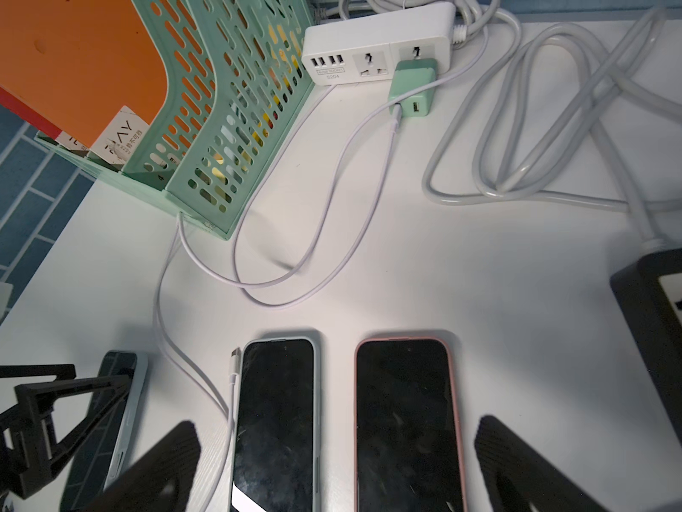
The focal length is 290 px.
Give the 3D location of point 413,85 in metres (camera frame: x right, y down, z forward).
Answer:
(0.073, -0.159, 0.298)

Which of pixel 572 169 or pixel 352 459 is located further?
pixel 572 169

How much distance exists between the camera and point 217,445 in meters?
0.250

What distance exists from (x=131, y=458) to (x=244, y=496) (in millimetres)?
138

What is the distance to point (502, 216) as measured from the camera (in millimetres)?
248

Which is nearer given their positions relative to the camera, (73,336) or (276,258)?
(276,258)

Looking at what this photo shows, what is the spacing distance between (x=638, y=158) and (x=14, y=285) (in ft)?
2.631

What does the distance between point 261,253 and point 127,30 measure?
24.8 cm

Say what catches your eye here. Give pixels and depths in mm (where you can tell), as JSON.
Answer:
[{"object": "pink-orange phone", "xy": [406, 421], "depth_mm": 208}, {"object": "loose white cable plug", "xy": [235, 353]}]

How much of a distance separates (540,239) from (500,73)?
0.167 m

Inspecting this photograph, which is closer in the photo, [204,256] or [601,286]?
[601,286]

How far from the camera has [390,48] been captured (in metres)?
0.305

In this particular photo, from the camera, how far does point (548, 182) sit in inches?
9.49

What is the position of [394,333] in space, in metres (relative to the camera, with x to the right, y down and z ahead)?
(0.044, 0.060, 0.240)

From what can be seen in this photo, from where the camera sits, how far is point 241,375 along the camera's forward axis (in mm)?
261

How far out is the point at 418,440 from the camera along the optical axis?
20.1 centimetres

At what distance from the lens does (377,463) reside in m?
0.204

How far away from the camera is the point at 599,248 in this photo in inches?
8.61
